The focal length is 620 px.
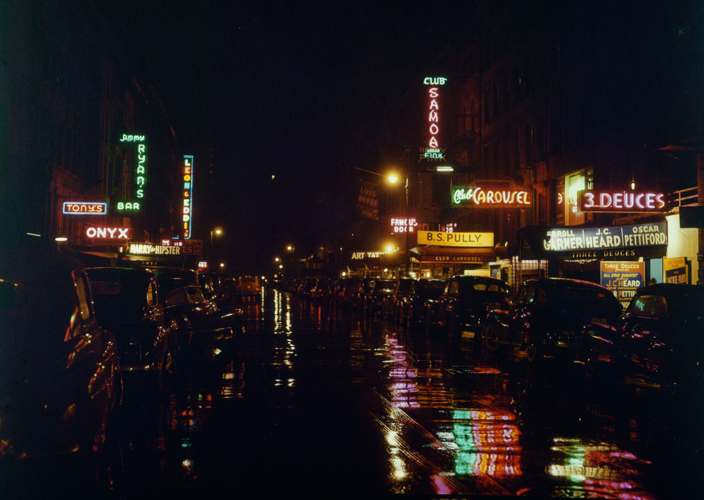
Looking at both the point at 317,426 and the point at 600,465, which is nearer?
the point at 600,465

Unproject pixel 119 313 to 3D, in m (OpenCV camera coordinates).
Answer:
(-3.44, 0.94, 9.13)

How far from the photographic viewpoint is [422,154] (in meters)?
33.2

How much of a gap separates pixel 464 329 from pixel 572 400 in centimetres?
837

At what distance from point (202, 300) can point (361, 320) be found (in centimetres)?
1635

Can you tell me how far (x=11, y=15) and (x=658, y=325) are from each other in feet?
77.6

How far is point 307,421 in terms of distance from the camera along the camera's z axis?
307 inches

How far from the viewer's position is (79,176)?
1300 inches

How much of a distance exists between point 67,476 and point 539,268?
25.8 m

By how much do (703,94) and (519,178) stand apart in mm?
15539

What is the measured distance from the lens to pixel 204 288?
1709 centimetres

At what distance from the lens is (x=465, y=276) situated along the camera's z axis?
19.3 metres

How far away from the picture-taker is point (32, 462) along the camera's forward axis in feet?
14.2

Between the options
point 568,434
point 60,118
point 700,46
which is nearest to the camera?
point 568,434

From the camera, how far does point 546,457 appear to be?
630 cm

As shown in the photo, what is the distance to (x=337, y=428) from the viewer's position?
738cm

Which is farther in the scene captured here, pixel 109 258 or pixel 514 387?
pixel 109 258

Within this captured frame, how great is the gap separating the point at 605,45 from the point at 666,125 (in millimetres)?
6480

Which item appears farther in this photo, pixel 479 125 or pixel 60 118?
pixel 479 125

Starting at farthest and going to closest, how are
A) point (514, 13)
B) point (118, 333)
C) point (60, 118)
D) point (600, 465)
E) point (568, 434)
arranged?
1. point (514, 13)
2. point (60, 118)
3. point (118, 333)
4. point (568, 434)
5. point (600, 465)

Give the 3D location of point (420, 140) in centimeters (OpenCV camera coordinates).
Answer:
(645, -1038, 5838)

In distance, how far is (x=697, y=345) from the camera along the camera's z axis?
30.8 ft

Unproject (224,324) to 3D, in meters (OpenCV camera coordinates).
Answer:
(-3.00, 1.76, 14.54)
